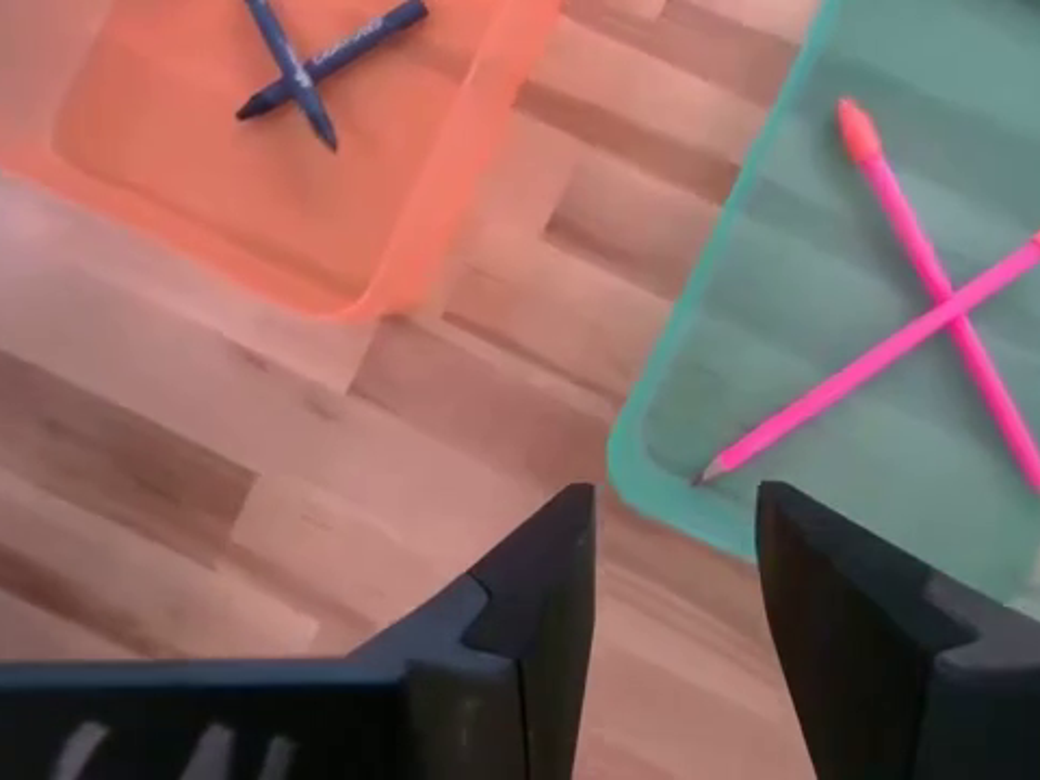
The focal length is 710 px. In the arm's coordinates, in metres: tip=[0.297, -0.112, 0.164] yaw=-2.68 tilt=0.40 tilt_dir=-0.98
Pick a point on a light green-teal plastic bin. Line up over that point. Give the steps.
Light green-teal plastic bin: at (778, 282)
Going straight down, the gripper lands at: (669, 454)
Gap right in the image: about 0.045 m
Gap up in the image: about 0.069 m
Image right, in the arm's axes = (cos(yaw), sin(yaw)) = (cos(-2.68), sin(-2.68)) = (-0.895, -0.445)
Image up, in the arm's axes = (-sin(yaw), cos(yaw)) = (0.445, -0.895)
Move = gap right * image right + gap up * image up = 0.045 * (-0.895, -0.445) + 0.069 * (0.445, -0.895) = (-0.010, -0.082) m
New position = tip + move = (0.297, -0.112) + (-0.010, -0.082) = (0.287, -0.194) m
Length of the move = sqrt((-0.010)^2 + (-0.082)^2) = 0.083 m
Lined up before the move (within 0.02 m)? 0.083 >= 0.02, so no
